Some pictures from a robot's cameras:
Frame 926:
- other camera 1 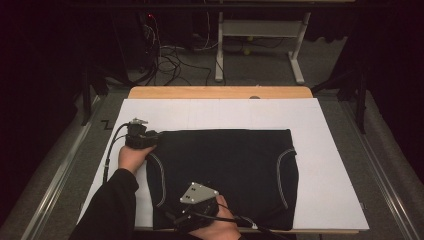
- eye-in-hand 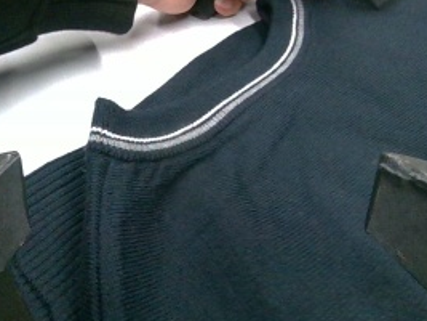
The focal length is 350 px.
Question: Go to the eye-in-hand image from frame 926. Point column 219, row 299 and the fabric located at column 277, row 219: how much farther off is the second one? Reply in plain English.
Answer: Relative to the camera, the fabric located at column 277, row 219 is deeper than point column 219, row 299 by 2.0 centimetres.

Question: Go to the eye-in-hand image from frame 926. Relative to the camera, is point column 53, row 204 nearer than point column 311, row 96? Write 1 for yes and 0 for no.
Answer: 1

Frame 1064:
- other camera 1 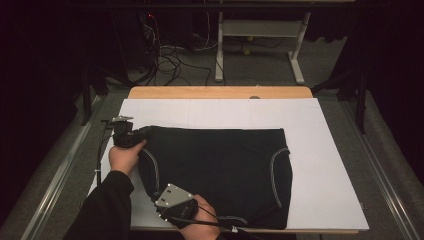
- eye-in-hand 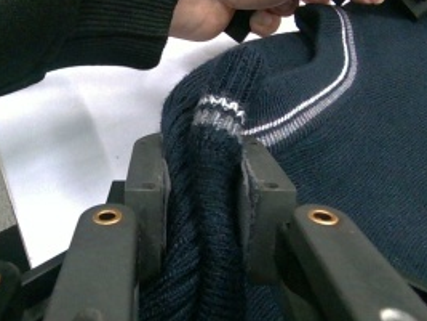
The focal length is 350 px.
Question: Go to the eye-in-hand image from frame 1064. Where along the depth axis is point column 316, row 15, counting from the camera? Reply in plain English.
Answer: Point column 316, row 15 lies at roughly 23.7 centimetres from the camera.

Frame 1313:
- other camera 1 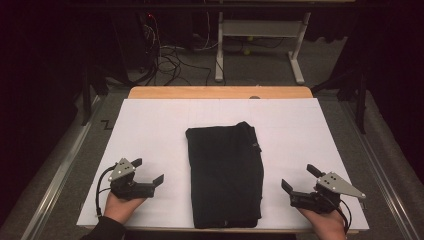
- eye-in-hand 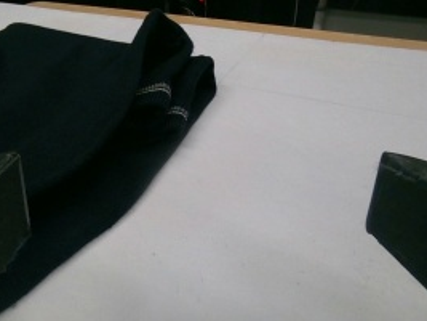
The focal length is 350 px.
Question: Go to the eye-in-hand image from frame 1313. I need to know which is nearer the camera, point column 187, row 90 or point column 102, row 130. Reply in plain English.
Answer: Of point column 187, row 90 and point column 102, row 130, the lower depth value goes to point column 102, row 130.

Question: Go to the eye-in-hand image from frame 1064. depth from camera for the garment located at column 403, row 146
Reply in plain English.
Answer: The camera depth at the garment located at column 403, row 146 is 21.7 centimetres.

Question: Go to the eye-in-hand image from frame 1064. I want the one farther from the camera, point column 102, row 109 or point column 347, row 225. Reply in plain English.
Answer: Of point column 102, row 109 and point column 347, row 225, the one farther from the camera is point column 102, row 109.

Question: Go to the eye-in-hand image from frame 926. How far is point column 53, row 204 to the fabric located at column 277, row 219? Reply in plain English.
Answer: Measured in 3D, the distance from point column 53, row 204 to the fabric located at column 277, row 219 is 9.6 centimetres.

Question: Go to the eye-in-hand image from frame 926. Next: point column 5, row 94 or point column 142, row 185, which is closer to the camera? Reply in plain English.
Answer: Measured from the camera, the closer of point column 5, row 94 and point column 142, row 185 is point column 142, row 185.

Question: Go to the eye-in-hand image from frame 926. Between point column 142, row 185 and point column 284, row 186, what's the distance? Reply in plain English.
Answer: The segment joining point column 142, row 185 and point column 284, row 186 has a length of 6.3 centimetres.

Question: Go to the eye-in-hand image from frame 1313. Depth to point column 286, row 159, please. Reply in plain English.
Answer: Point column 286, row 159 lies at roughly 24.0 centimetres from the camera.

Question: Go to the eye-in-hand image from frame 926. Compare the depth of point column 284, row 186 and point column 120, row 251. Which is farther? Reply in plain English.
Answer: Of point column 284, row 186 and point column 120, row 251, the one with the larger depth is point column 284, row 186.

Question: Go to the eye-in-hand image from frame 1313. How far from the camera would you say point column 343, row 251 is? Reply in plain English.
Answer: From the look of it, point column 343, row 251 is 18.3 centimetres from the camera.

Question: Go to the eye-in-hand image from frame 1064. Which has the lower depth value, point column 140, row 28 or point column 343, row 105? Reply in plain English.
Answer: Between point column 140, row 28 and point column 343, row 105, the one closer to the camera is point column 140, row 28.

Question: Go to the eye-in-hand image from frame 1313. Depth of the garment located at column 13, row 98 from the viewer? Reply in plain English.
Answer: The photo places the garment located at column 13, row 98 at a depth of 25.9 centimetres.

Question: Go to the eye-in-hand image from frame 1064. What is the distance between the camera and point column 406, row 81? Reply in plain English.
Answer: From the lens, point column 406, row 81 is about 24.2 centimetres away.

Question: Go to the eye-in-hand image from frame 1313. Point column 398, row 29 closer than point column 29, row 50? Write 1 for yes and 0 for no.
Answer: 0

